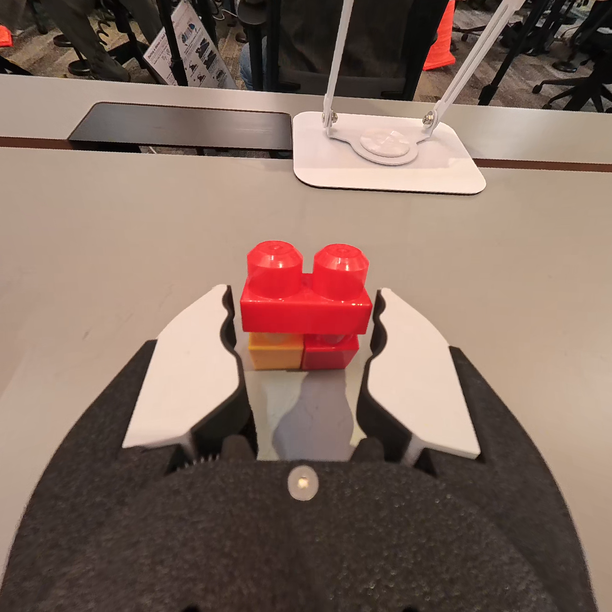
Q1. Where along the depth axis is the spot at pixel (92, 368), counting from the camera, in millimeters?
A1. about 167 millimeters

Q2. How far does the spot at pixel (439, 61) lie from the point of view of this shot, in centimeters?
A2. about 244.7 centimeters

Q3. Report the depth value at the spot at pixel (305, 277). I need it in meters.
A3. about 0.133 meters

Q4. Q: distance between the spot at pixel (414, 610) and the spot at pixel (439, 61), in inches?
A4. about 142.0 inches

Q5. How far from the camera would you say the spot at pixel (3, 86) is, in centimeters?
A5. about 34.0 centimeters

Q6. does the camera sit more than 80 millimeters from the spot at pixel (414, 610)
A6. no

